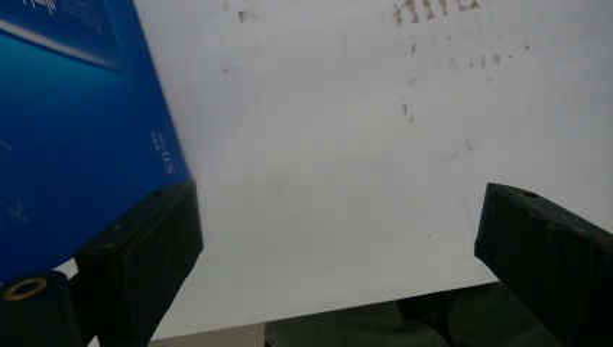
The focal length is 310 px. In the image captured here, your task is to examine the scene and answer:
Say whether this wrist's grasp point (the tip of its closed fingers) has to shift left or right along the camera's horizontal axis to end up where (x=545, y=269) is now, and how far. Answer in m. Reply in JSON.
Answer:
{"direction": "right", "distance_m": 0.045}

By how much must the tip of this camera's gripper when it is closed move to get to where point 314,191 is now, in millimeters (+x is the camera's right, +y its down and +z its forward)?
(-3, 7, 150)

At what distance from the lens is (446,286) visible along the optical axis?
0.899ft

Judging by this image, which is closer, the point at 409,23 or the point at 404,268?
the point at 409,23

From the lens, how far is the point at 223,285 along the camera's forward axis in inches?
11.20

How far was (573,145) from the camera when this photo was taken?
0.246 m

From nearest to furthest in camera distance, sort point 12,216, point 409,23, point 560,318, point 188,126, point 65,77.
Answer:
point 560,318
point 12,216
point 65,77
point 409,23
point 188,126

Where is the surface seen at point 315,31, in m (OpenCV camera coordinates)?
(0.007, -0.109, 0.239)

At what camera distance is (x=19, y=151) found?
123 mm

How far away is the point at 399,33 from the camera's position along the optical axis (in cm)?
23.6

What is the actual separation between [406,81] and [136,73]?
0.199 meters

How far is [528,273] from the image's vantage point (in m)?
0.077

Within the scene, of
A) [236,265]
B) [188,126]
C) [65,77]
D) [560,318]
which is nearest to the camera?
[560,318]

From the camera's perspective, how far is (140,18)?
243 mm

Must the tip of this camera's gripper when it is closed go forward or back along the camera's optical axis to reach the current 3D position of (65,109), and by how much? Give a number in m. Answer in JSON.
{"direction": "forward", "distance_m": 0.037}

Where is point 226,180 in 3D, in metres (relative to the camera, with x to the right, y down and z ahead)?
(-0.068, 0.005, 0.265)

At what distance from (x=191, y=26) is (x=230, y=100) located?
63mm

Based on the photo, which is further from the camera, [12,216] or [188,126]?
[188,126]

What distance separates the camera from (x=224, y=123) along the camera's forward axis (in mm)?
256

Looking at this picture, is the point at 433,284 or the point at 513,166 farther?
the point at 433,284

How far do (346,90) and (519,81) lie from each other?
0.435ft

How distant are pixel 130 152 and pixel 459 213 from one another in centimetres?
25.0

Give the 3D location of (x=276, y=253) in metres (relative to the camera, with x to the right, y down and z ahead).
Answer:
(-0.026, 0.070, 0.276)

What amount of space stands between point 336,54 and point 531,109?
0.158m

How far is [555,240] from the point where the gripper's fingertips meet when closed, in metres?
0.064

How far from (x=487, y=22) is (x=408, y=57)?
6.2 cm

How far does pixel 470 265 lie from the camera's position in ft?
0.883
